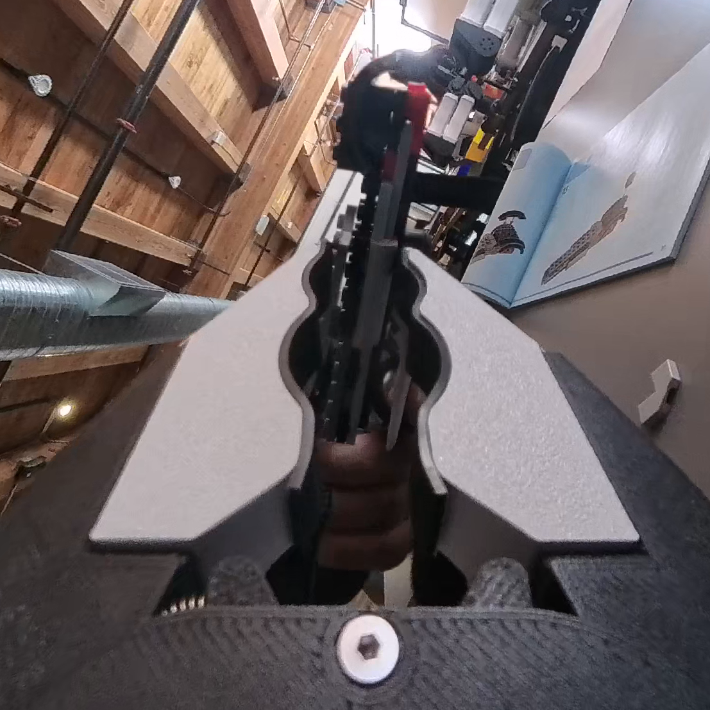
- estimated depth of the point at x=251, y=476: 7 centimeters
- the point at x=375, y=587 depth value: 40 centimeters
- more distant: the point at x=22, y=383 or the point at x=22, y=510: the point at x=22, y=383
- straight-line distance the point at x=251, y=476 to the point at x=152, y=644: 2 centimeters
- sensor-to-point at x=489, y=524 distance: 7 centimeters
